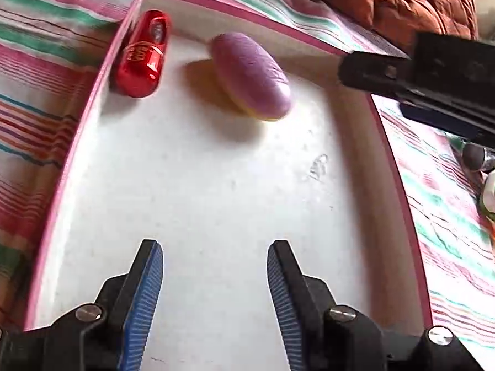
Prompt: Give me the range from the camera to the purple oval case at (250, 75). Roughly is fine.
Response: Close to 20 cm.

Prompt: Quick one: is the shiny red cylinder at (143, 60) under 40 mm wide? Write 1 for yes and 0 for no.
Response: 1

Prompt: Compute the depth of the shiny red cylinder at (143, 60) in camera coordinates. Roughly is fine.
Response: The camera is 18 cm from the shiny red cylinder at (143, 60).

